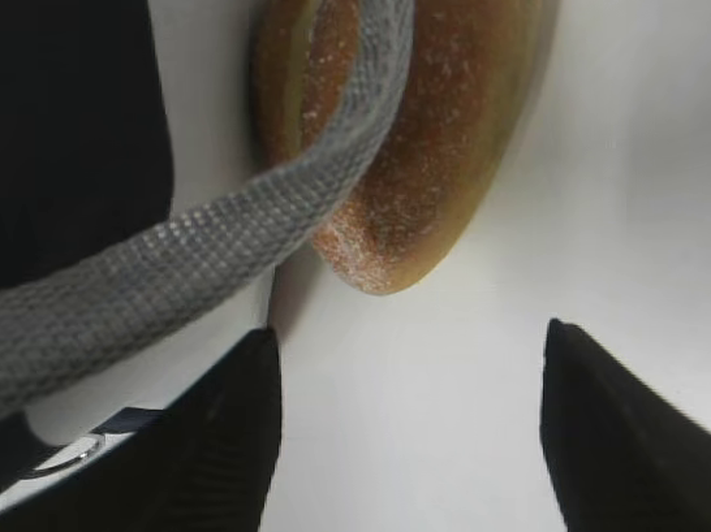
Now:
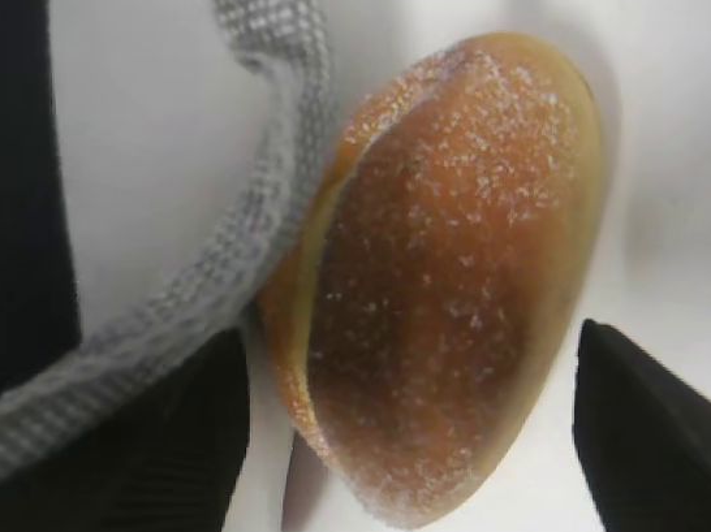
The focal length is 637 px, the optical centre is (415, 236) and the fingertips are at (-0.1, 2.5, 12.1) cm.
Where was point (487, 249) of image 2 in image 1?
[455, 8]
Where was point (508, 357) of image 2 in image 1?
[471, 106]
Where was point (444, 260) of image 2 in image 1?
[421, 15]
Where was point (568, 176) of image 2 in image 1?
out of view
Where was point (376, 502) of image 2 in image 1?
[359, 248]
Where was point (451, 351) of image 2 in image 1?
[426, 94]
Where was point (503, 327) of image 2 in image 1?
[467, 78]
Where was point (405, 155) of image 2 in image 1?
out of view
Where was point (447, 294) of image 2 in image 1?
[423, 43]
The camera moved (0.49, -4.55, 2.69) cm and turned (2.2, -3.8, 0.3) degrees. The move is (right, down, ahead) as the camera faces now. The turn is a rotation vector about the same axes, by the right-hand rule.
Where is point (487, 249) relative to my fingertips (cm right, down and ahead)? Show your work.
In image 1: (455, 8)
Lens distortion: small
Corrected for the turn = (455, 8) rotated by (-2.2, 3.8, -0.3) degrees = (496, 34)
Shift in y = 34 − 249 = -215 px
Pixels from centre = 34 − 236 = -202 px
Depth = (focal length × move down − pixels from centre × move ahead) ÷ shift = (637 × (-4.55) − (-202) × 2.69) ÷ (-215) = (-2898.35 − (-543.38)) ÷ (-215) = -2354.97 ÷ (-215) = 11.0 cm
Right of the camera = (x − centre x) × depth ÷ focal length = (487 − 415) × 11.0 ÷ 637 = 1.2 cm
Down from the camera = (y − centre y) × depth ÷ focal length = (249 − 236) × 11.0 ÷ 637 = 0.2 cm
From the fingertips = (right, down, depth) − fingertips = (1.2, 0.2, 11.0) − (-0.1, 2.5, 12.1) = (1.3, -2.3, -1.1) cm
Is that point where the fingertips would close? no
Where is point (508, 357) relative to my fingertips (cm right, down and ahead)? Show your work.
In image 1: (471, 106)
Lens distortion: small
Corrected for the turn = (471, 106) rotated by (-2.2, 3.8, -0.3) degrees = (513, 130)
Shift in y = 130 − 357 = -227 px
Pixels from centre = 130 − 236 = -106 px
Depth = (focal length × move down − pixels from centre × move ahead) ÷ shift = (637 × (-4.55) − (-106) × 2.69) ÷ (-227) = (-2898.35 − (-285.14)) ÷ (-227) = -2613.21 ÷ (-227) = 11.5 cm
Right of the camera = (x − centre x) × depth ÷ focal length = (508 − 415) × 11.5 ÷ 637 = 1.7 cm
Down from the camera = (y − centre y) × depth ÷ focal length = (357 − 236) × 11.5 ÷ 637 = 2.2 cm
From the fingertips = (right, down, depth) − fingertips = (1.7, 2.2, 11.5) − (-0.1, 2.5, 12.1) = (1.8, -0.3, -0.6) cm
Is that point where the fingertips would close? yes
